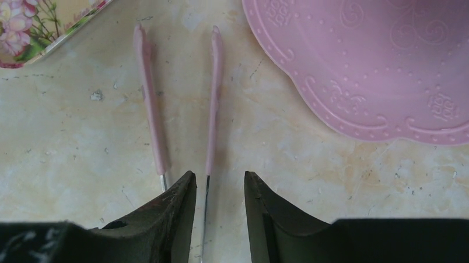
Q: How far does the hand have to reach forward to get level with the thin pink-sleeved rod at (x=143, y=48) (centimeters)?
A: 8.1 cm.
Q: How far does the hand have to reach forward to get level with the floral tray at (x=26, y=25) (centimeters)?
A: 8.7 cm.
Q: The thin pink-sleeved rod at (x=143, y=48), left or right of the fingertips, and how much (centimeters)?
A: Left 5.5 cm.
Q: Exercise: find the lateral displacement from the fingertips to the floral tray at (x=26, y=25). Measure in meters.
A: Left 0.131 m.
